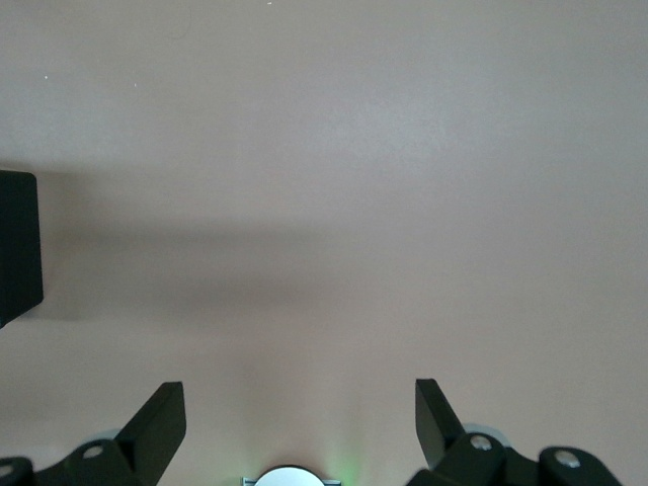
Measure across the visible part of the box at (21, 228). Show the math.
Physical span ≈ 22.3 cm
Endpoints: (21, 172), (21, 314)
Span in pixels = 314 − 172 = 142 px
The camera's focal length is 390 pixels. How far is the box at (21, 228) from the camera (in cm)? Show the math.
Distance from the camera = focal length × physical span ÷ span in pixels = 390 × 22.3 ÷ 142 = 61.2 cm
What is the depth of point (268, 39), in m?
0.592
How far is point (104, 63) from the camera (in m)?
0.604
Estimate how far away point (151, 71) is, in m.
0.605
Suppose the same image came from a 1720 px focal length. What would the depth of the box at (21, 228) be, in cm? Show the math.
Distance from the camera = focal length × physical span ÷ span in pixels = 1720 × 22.3 ÷ 142 = 270.1 cm
